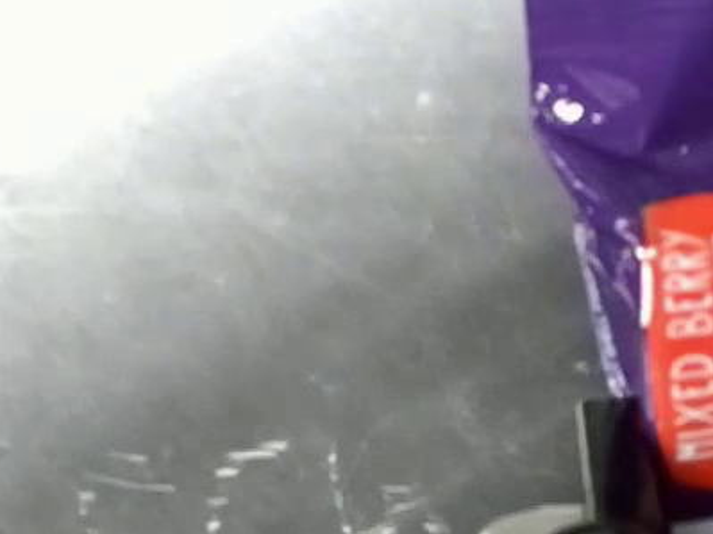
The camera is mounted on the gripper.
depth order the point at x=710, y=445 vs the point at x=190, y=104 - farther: The point at x=190, y=104
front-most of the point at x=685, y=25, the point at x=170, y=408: The point at x=685, y=25
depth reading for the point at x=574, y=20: 5.5 inches
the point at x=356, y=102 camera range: 7.2 inches
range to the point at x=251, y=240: 7.5 inches
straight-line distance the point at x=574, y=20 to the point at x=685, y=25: 0.5 inches
